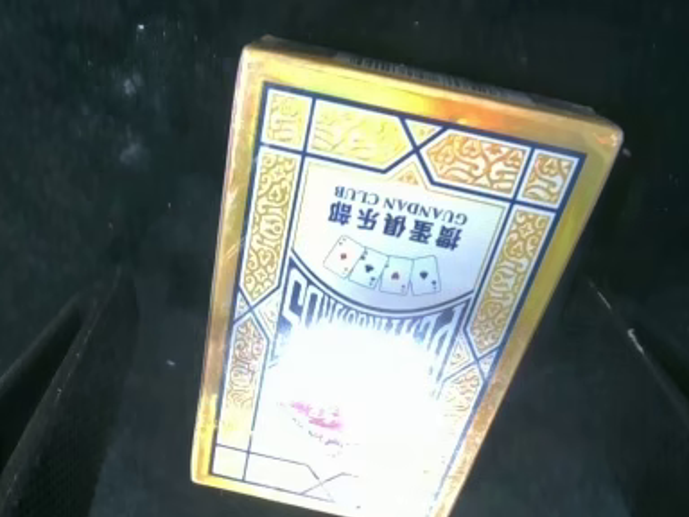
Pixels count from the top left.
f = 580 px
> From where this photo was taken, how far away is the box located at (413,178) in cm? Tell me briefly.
I'd estimate 9.8cm.
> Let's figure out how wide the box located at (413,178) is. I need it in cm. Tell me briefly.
Somewhere near 6.2cm.
